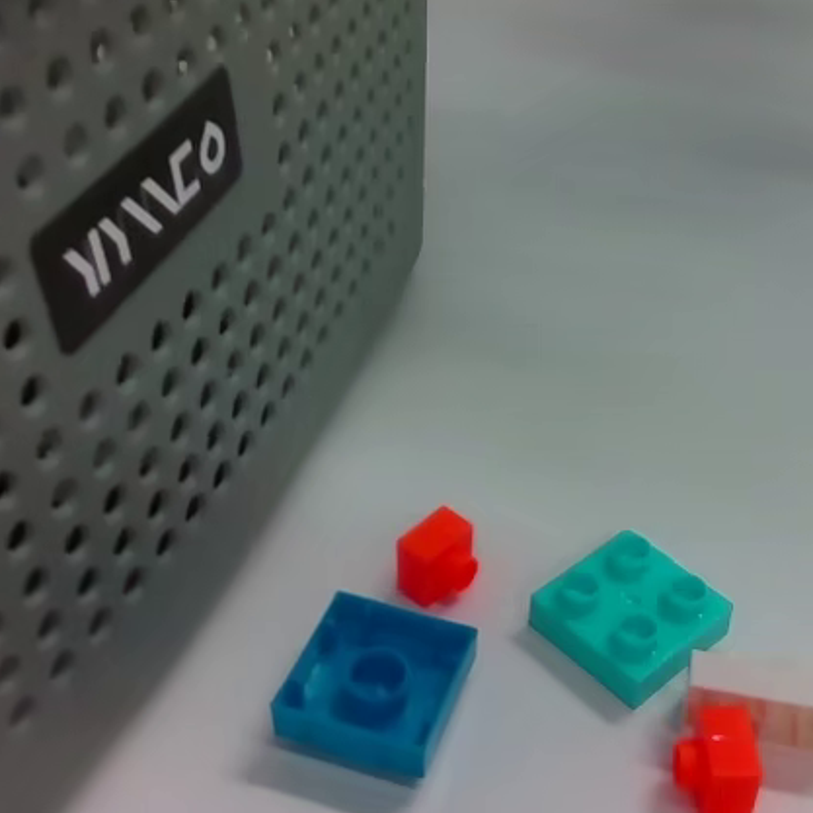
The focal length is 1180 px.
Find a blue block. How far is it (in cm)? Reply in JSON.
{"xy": [369, 696], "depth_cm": 23.2}
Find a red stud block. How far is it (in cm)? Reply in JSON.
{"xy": [437, 566], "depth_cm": 25.8}
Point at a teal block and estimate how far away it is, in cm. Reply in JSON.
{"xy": [628, 611], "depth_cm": 25.4}
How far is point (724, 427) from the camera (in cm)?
31.7
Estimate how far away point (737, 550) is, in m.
0.281
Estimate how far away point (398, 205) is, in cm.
31.9
